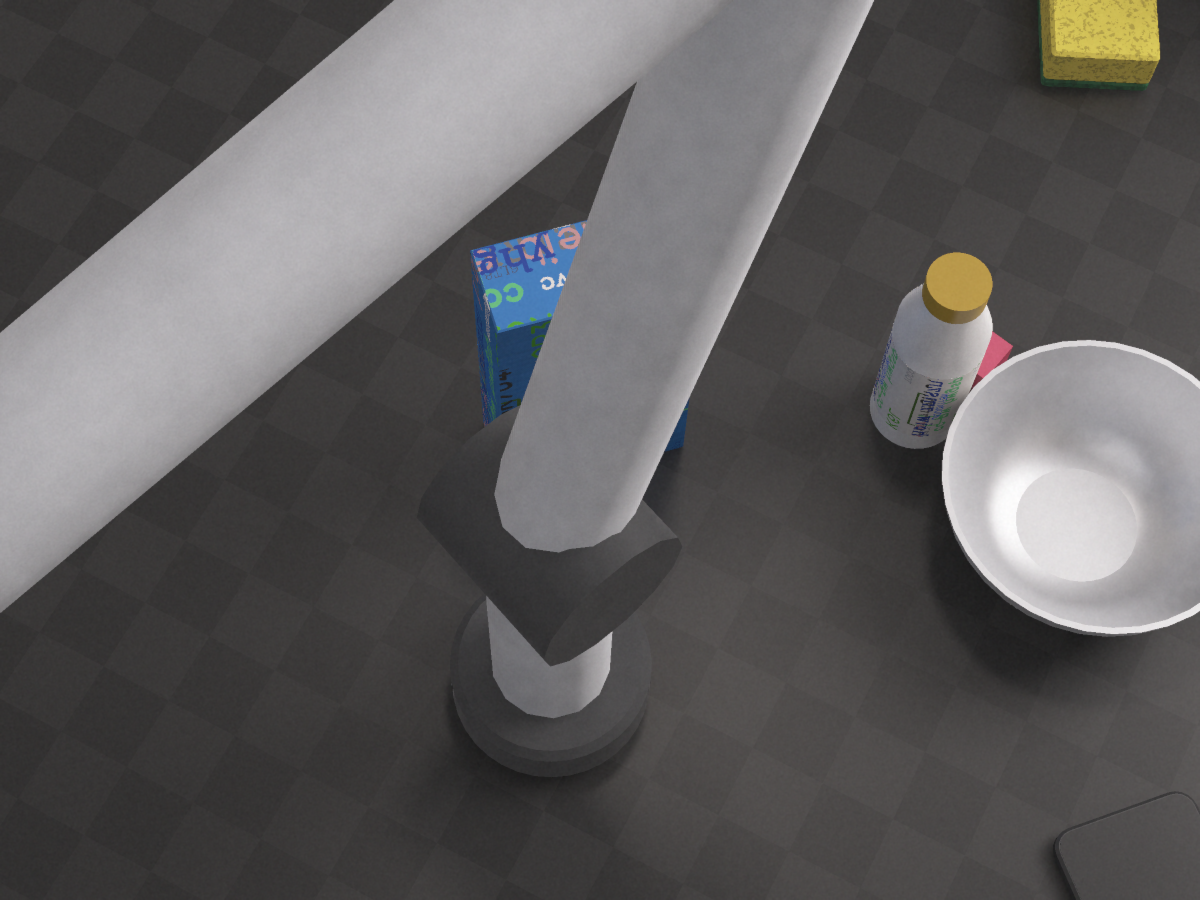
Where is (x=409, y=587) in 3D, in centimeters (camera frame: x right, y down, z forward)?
(-9.3, 6.7, 105.8)

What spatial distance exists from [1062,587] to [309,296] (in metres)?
0.606

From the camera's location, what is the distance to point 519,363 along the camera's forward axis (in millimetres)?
946

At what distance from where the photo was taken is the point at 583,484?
2.564 ft

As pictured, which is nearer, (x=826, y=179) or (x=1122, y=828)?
(x=1122, y=828)

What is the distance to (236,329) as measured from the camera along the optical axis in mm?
540

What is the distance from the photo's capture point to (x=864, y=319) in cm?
112.2

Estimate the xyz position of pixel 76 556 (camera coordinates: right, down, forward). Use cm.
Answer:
(-25.7, 5.2, 106.1)

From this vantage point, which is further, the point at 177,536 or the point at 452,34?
the point at 177,536

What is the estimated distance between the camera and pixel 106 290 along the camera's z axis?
54.1 cm

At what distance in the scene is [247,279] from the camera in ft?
1.761

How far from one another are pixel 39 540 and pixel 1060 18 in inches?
30.23

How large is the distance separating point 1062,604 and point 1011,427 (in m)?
0.093

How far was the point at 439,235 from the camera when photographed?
55.4cm

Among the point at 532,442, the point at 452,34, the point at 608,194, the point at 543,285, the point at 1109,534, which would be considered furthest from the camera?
the point at 1109,534

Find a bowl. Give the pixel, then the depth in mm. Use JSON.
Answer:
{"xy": [1081, 486], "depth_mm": 1081}

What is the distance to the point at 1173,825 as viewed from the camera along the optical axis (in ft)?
3.308

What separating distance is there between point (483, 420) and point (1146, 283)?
0.356m
